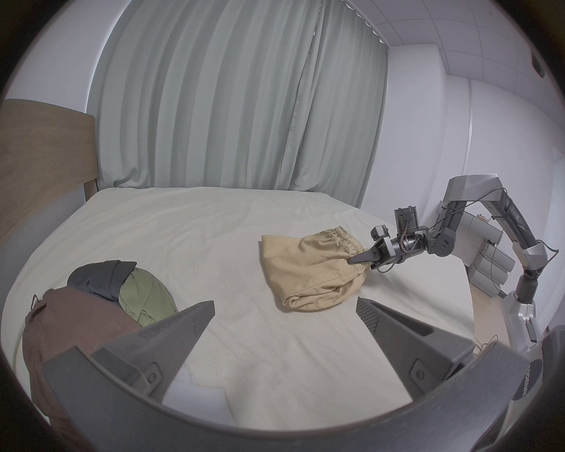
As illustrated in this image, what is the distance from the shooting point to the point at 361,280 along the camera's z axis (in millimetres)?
307

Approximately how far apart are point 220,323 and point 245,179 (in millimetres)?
1115

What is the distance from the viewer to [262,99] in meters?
0.924

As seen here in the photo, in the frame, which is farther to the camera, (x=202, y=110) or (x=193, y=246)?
(x=202, y=110)

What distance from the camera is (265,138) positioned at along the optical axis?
1110 millimetres

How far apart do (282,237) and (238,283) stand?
19.6cm

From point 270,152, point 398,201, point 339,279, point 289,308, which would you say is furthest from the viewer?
point 398,201

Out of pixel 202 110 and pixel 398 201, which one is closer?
pixel 202 110

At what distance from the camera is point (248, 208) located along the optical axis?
74.6cm

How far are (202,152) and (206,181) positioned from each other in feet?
0.687

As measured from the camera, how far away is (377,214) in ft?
6.262

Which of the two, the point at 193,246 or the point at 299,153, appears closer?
the point at 193,246

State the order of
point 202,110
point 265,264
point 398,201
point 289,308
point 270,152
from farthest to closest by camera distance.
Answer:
1. point 398,201
2. point 270,152
3. point 202,110
4. point 265,264
5. point 289,308

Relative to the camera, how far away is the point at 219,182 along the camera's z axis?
1.073 meters

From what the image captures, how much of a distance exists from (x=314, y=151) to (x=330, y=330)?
56.89 inches

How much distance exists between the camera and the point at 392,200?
177.2cm

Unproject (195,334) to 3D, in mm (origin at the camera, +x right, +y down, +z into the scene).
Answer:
(-48, 60, 66)

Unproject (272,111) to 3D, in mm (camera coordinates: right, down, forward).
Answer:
(-74, -903, 1015)

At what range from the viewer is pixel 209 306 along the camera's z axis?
0.084m

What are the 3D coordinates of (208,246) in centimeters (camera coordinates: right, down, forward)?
(-20.1, 5.3, 38.7)

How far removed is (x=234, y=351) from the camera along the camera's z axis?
6.94 inches

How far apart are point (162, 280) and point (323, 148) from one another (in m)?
1.584

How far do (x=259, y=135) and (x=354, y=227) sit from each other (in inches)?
37.65
